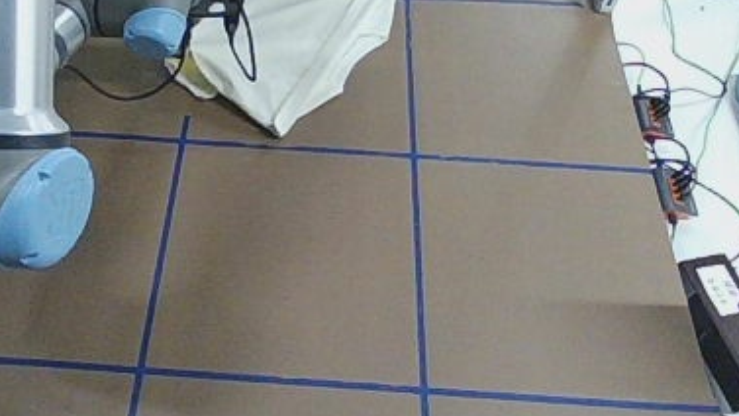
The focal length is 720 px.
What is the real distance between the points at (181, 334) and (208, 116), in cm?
40.5
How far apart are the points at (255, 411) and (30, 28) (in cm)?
59.8
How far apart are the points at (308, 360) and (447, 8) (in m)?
0.781
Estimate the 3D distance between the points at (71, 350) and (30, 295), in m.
0.114
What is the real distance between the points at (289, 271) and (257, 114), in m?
0.300
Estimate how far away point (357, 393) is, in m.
1.000
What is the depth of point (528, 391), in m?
1.003
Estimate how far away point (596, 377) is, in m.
1.014
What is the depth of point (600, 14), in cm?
141.9
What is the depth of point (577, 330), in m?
1.057
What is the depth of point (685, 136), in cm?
138.8
